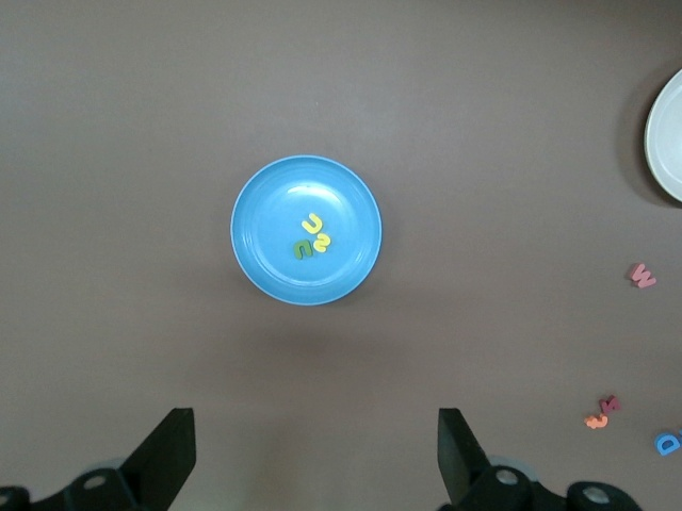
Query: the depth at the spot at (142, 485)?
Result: 11.3 cm
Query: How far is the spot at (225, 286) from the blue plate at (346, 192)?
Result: 21.4 cm
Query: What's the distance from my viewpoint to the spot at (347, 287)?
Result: 55.6 cm
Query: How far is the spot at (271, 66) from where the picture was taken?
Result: 52.8 cm
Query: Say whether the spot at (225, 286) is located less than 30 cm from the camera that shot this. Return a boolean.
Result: false
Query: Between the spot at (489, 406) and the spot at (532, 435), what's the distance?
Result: 8.4 cm
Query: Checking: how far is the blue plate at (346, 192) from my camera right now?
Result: 54.8 cm
